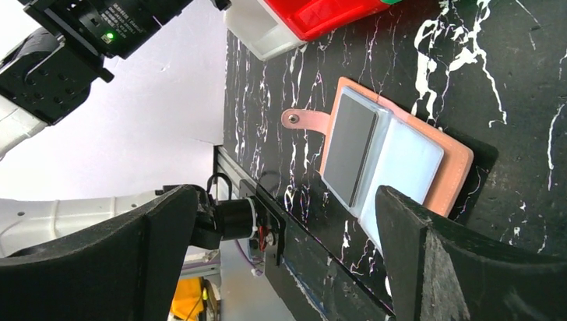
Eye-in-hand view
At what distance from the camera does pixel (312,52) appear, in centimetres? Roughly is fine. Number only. 37
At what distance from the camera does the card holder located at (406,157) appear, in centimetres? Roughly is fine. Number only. 22
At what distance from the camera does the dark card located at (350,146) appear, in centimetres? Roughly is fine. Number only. 28
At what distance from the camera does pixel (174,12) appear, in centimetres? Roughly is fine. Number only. 31
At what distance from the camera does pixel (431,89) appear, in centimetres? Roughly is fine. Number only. 22
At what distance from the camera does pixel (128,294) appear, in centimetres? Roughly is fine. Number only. 9
